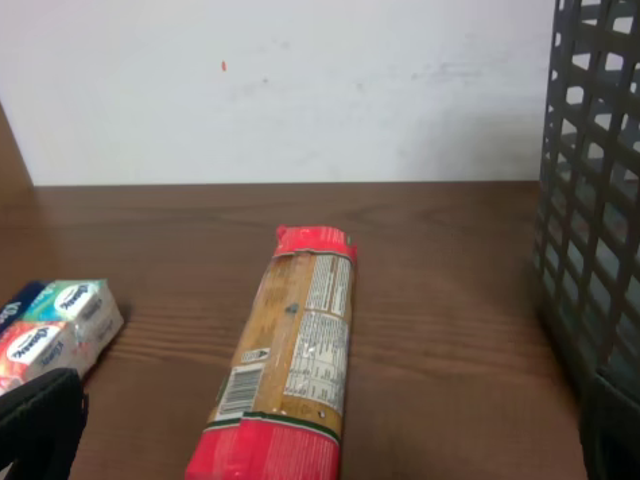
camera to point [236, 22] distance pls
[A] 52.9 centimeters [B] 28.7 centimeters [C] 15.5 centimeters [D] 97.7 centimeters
A
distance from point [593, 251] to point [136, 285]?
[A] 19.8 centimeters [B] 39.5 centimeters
B
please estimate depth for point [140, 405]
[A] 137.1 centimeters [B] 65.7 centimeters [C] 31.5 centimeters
C
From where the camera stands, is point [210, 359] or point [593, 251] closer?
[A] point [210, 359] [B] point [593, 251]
B
